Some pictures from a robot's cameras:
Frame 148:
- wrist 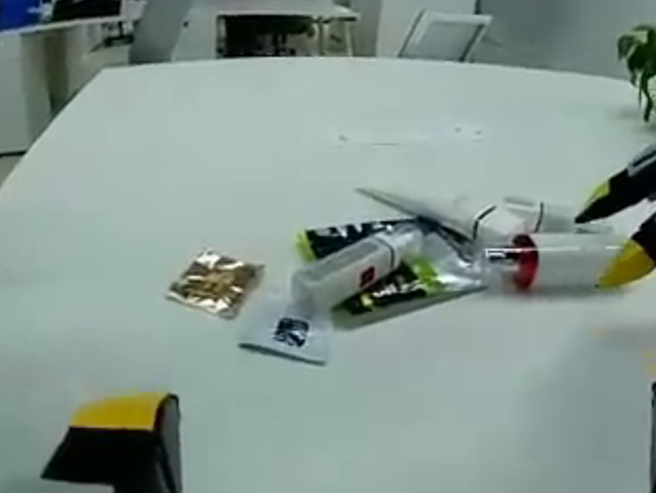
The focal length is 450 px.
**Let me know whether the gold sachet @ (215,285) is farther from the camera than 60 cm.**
No

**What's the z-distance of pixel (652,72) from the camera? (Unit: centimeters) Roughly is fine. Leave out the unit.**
78

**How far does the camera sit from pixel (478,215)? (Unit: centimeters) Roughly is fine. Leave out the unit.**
40

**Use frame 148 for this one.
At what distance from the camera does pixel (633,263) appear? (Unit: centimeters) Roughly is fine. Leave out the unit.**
28

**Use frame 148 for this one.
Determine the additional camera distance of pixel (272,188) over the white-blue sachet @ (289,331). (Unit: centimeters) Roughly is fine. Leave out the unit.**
18

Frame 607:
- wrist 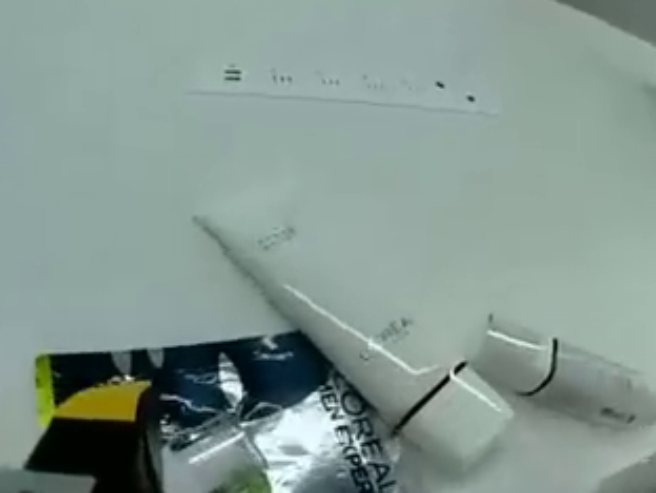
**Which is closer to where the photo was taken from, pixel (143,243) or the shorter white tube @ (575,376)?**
shorter white tube @ (575,376)

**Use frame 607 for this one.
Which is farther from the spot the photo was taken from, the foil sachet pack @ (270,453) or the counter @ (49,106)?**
counter

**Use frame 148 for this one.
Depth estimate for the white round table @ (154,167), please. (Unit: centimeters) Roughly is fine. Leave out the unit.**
53

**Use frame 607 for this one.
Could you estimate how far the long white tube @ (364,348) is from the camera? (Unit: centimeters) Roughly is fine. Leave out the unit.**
19

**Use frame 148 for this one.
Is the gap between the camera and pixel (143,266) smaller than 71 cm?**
Yes

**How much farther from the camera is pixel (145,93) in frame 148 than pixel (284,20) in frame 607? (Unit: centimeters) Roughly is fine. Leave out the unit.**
37

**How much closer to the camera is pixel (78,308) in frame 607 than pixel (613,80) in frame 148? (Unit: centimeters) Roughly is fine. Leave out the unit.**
113

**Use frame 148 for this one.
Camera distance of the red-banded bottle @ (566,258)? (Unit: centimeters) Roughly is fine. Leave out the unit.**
34

